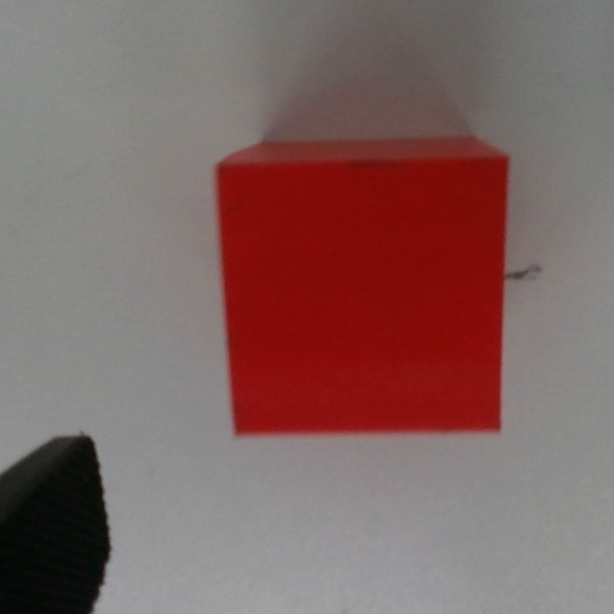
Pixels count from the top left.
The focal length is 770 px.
The red cube: nearer than 4 inches to the end effector's fingertips?
[A] No
[B] Yes
Answer: B
